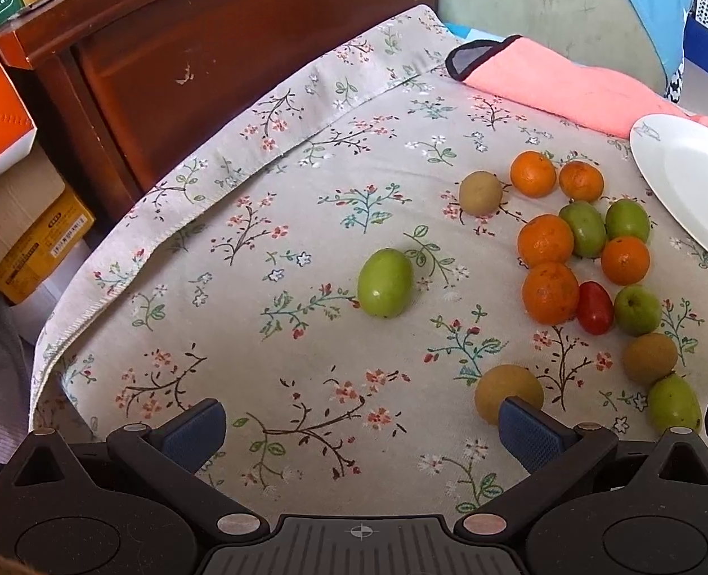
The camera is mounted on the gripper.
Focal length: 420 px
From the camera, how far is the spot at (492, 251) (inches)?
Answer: About 9.3 in.
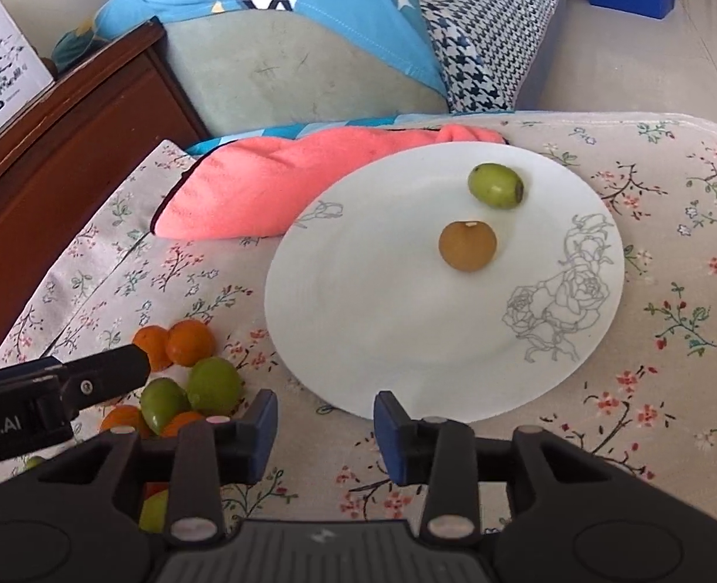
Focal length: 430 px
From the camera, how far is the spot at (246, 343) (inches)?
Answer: About 10.1 in.
